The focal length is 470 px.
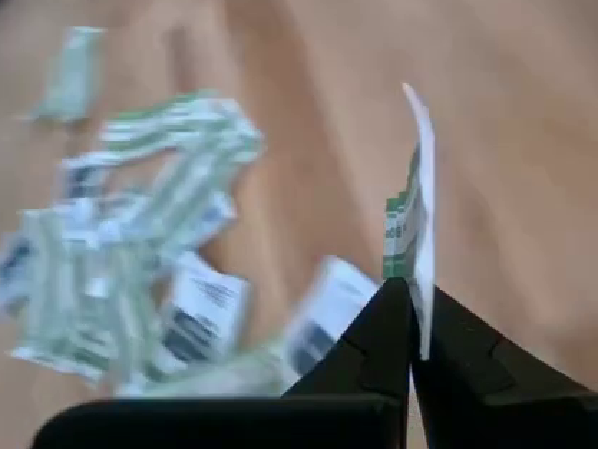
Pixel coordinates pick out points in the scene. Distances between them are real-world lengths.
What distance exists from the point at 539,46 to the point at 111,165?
0.25 meters

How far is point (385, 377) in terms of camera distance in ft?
0.20

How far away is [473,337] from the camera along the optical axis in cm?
7.1

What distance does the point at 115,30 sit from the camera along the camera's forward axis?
34.8 cm

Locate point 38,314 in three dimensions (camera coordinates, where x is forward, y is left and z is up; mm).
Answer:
(298, 151, -53)

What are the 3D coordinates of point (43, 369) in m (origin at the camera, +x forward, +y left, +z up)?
(0.289, 0.144, -0.082)

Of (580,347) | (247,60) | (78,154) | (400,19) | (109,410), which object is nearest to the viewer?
(109,410)

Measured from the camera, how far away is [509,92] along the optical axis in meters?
0.16

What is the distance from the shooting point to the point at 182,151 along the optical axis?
26.2 cm

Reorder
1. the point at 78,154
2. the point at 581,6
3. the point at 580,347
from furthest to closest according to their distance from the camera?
the point at 78,154 > the point at 581,6 > the point at 580,347

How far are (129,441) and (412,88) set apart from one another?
17.8 cm

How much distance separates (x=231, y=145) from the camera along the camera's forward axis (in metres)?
0.24

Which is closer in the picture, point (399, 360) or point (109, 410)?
point (109, 410)

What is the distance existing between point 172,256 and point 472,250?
149 millimetres

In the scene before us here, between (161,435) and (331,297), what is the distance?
0.15 meters

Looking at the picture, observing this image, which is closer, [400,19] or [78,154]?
[400,19]

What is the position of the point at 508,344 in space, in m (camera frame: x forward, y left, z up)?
(0.068, -0.032, -0.019)

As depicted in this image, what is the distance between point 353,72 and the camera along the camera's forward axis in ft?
0.69

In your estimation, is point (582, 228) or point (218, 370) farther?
point (218, 370)

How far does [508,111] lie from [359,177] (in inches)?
2.53

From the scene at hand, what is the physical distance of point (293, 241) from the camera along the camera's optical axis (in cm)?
20.5

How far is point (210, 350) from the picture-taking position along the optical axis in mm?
213

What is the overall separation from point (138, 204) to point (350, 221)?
135 mm
